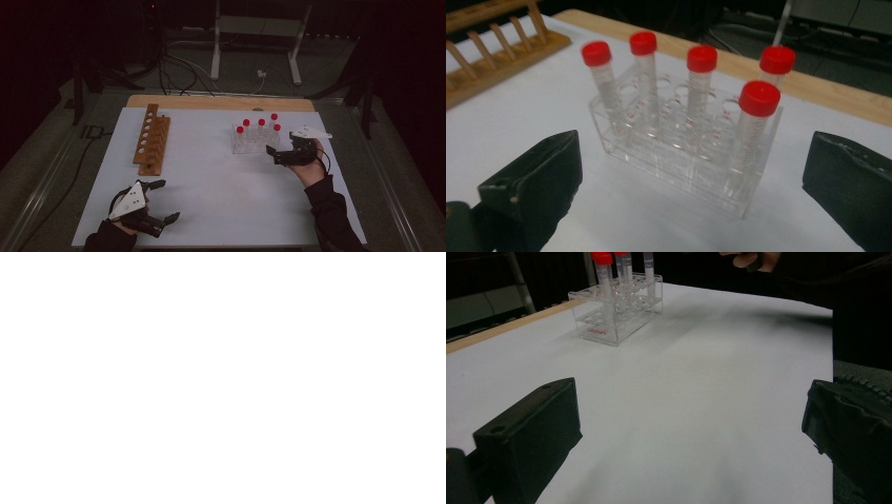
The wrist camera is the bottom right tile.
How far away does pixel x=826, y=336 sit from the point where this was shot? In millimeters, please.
370mm
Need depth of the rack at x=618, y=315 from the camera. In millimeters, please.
354mm
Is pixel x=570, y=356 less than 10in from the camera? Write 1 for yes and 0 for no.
0
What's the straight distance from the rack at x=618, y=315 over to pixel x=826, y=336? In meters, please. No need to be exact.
0.34m
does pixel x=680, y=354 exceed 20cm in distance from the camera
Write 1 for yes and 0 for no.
1
